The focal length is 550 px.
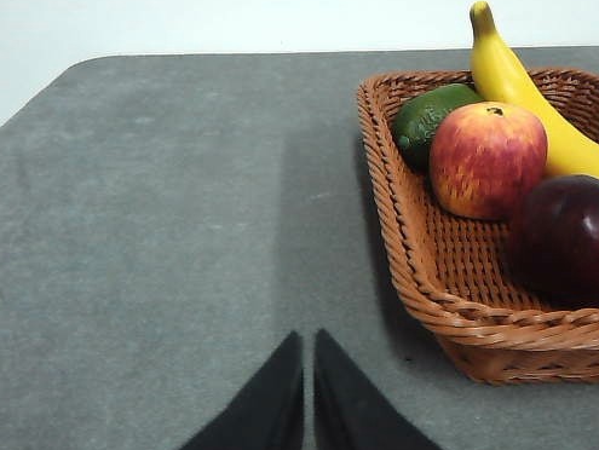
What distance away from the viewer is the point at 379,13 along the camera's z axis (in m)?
0.67

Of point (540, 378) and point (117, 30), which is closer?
point (540, 378)

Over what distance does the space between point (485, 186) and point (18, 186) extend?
33.3cm

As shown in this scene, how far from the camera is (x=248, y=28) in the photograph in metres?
0.68

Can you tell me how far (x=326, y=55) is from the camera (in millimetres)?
691

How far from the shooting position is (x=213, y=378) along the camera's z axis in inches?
10.32

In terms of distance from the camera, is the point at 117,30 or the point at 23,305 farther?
the point at 117,30

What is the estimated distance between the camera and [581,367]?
23.7cm

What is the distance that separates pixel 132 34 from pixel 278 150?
1.100ft

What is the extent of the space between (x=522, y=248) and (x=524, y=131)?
8.4cm

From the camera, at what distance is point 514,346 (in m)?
0.20

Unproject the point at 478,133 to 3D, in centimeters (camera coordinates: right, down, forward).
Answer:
(10.4, -5.3, 31.8)

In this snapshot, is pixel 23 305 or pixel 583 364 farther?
pixel 23 305

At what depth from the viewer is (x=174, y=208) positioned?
38.8 cm

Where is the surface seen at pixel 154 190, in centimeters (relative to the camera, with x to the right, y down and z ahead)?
(-10.8, -2.6, 41.0)

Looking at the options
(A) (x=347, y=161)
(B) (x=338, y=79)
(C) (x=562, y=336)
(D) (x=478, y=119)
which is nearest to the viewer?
(C) (x=562, y=336)

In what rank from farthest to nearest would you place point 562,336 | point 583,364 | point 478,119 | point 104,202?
1. point 104,202
2. point 478,119
3. point 583,364
4. point 562,336

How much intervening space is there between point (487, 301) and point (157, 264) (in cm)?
19.1

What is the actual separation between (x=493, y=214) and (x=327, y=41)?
1.396 feet

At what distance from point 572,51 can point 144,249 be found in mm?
599

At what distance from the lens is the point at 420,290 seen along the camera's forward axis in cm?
22.2

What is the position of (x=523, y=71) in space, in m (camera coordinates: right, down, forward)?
(0.162, -0.111, 0.395)

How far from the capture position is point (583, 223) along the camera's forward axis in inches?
9.69
